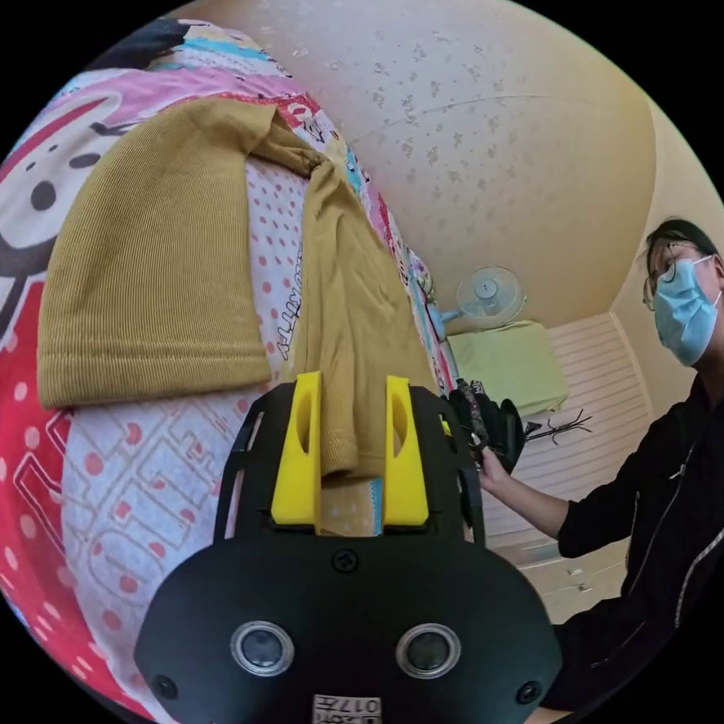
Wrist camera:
[request] What's farther from the viewpoint: the spot at pixel (534, 395) or the spot at pixel (363, 184)?
Options: the spot at pixel (363, 184) | the spot at pixel (534, 395)
[reply] the spot at pixel (534, 395)
[request] Depth to the spot at pixel (453, 198), please.
Options: 103.9 cm | 498.0 cm | 227.5 cm | 47.5 cm
[reply] 103.9 cm
[request] Which object lies further away from the lens, the spot at pixel (215, 447) or the spot at pixel (259, 364)?
Options: the spot at pixel (215, 447) | the spot at pixel (259, 364)
[reply] the spot at pixel (259, 364)
